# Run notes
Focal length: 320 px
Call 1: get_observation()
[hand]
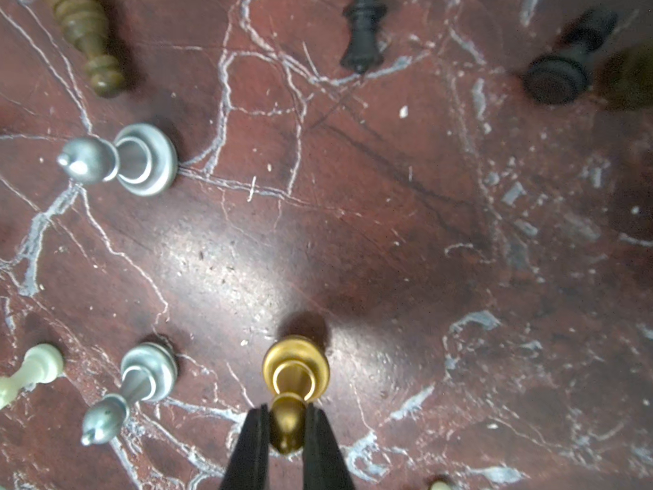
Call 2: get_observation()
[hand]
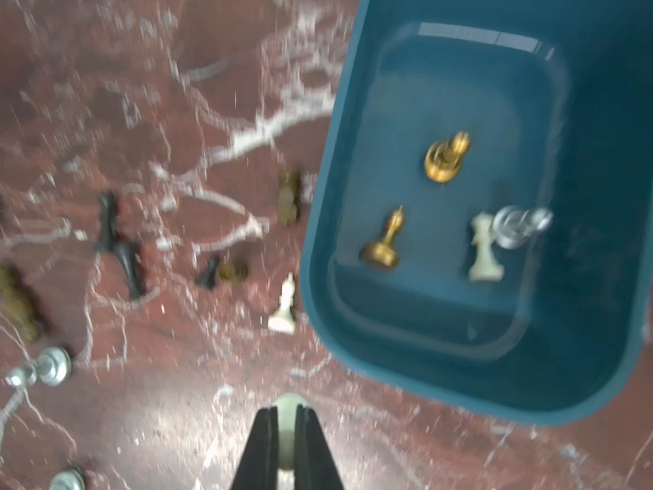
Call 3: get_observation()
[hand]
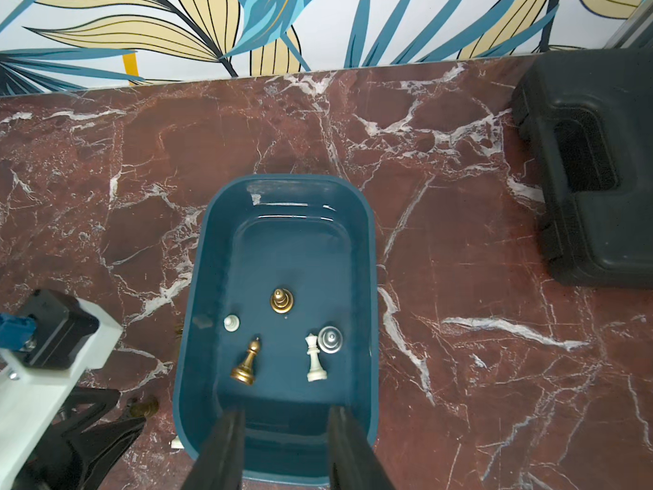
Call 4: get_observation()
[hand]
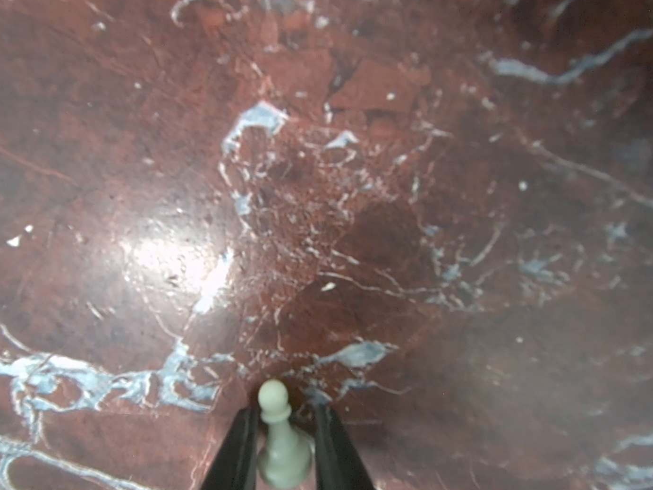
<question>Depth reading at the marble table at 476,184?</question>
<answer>8.0 centimetres</answer>
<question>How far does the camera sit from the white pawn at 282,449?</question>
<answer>9.1 centimetres</answer>
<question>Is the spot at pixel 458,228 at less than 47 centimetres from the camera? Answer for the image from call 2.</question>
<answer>Yes</answer>
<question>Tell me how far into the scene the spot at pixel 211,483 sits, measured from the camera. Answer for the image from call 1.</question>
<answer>15.1 centimetres</answer>
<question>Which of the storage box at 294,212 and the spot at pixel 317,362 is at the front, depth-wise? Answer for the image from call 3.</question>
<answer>The spot at pixel 317,362</answer>
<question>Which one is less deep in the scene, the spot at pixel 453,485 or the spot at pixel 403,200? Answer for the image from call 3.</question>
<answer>The spot at pixel 453,485</answer>
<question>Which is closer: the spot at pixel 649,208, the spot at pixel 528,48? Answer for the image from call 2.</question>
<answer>The spot at pixel 649,208</answer>
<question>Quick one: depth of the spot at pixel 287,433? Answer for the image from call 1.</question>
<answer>9.0 centimetres</answer>
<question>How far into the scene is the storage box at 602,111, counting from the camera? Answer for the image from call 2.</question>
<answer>21.9 centimetres</answer>
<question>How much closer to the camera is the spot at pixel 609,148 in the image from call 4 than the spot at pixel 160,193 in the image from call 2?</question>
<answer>16.4 centimetres</answer>
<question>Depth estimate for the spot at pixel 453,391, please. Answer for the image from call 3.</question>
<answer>32.4 centimetres</answer>
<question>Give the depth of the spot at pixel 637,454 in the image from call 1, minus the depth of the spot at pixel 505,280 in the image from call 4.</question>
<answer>4.8 centimetres</answer>
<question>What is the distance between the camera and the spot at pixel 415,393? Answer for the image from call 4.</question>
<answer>9.6 centimetres</answer>
